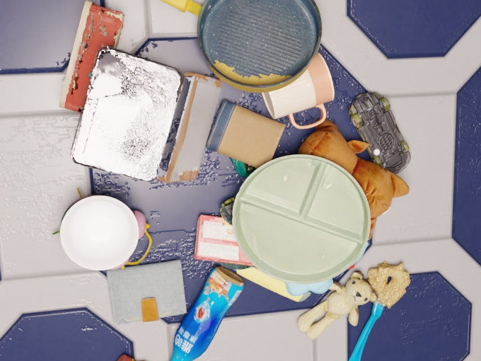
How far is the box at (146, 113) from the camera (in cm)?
99.6
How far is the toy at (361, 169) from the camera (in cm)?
112.5
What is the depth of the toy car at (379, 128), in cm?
115.6
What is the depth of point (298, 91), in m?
1.052
